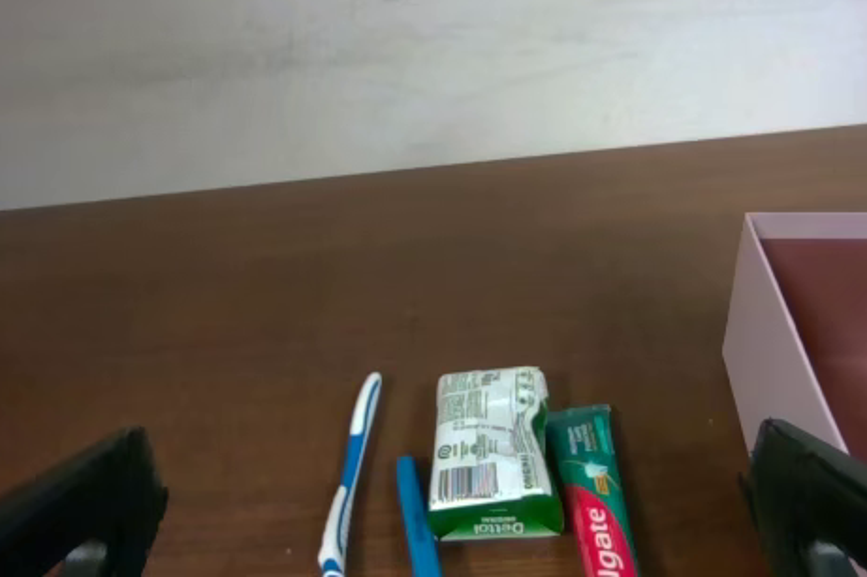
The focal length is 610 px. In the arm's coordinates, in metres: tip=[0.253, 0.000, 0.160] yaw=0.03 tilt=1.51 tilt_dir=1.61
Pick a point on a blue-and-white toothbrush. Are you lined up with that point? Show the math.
Blue-and-white toothbrush: at (333, 549)
Spot straight below the gripper: below the image
Offset right in the image ≈ -0.068 m
Offset up in the image ≈ 0.091 m
Image right, in the arm's axes = (cos(yaw), sin(yaw)) = (cos(0.03), sin(0.03)) = (1.000, 0.030)
Image up, in the arm's axes = (-sin(yaw), cos(yaw)) = (-0.030, 1.000)
Move = offset right × image right + offset up × image up = -0.068 × (1.000, 0.030) + 0.091 × (-0.030, 1.000) = (-0.071, 0.089) m
New position = tip + move = (0.253, 0.000) + (-0.071, 0.089) = (0.182, 0.089) m
Length of the move = √((-0.071)² + 0.089²) = 0.114 m
Lined up (within 0.02 m)? 0.114 ≥ 0.02, so no
